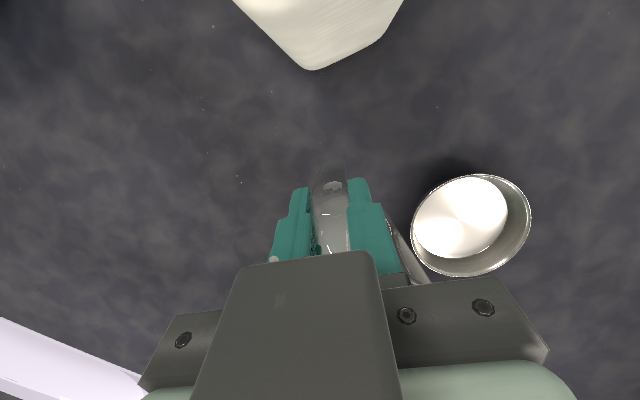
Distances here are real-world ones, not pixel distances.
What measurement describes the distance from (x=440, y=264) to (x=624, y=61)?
0.318 m

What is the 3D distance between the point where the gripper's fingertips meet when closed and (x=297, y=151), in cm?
21.7

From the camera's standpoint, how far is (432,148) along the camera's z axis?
0.344m

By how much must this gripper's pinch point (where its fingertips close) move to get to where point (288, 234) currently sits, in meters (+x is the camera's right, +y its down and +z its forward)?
(-0.022, 0.014, -0.042)

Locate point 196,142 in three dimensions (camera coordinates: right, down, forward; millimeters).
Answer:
(-178, -83, 367)

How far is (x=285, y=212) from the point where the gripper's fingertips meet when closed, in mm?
244

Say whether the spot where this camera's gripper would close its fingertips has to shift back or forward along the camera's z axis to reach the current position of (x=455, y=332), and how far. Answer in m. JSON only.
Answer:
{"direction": "back", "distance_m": 0.101}

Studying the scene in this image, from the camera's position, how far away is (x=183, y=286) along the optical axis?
18.12 inches

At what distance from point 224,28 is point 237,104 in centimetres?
8.8

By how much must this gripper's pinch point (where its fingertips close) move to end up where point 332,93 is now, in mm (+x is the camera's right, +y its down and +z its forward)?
(9, -139, 172)

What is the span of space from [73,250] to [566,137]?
78.1 cm

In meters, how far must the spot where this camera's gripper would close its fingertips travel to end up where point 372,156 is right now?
0.216

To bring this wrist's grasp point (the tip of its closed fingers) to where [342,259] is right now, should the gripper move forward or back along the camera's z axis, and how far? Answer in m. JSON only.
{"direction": "back", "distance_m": 0.105}

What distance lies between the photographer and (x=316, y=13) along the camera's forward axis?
0.141 meters

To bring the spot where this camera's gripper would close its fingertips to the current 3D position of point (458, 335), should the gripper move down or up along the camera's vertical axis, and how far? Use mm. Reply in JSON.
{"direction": "down", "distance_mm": 29}

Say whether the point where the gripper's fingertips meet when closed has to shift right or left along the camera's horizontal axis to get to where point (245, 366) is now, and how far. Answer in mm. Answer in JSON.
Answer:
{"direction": "left", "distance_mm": 19}

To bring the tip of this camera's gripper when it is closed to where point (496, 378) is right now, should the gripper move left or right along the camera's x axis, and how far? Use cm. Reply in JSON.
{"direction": "right", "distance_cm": 2.6}

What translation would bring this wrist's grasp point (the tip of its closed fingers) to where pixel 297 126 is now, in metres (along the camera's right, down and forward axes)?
(-0.038, -0.102, 0.190)

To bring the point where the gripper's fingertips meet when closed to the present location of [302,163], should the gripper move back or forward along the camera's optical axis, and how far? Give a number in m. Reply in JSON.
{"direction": "forward", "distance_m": 0.207}

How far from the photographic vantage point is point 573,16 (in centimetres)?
28.4
